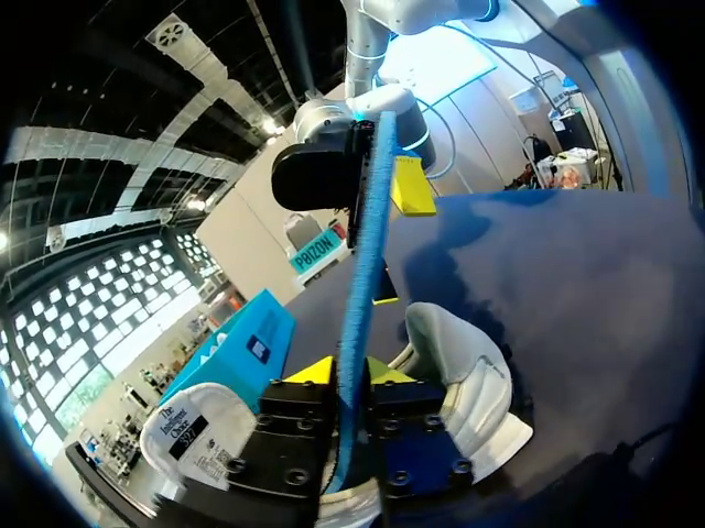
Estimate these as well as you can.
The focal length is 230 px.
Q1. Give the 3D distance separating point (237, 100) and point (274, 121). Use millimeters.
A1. 1923 mm.

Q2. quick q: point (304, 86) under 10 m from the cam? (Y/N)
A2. Y.

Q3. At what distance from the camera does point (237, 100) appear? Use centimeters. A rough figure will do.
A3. 452 cm.

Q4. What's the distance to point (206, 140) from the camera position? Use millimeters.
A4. 5314 mm.

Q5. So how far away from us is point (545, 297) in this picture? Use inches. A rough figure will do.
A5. 7 in.

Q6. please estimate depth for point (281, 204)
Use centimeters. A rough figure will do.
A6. 22 cm.

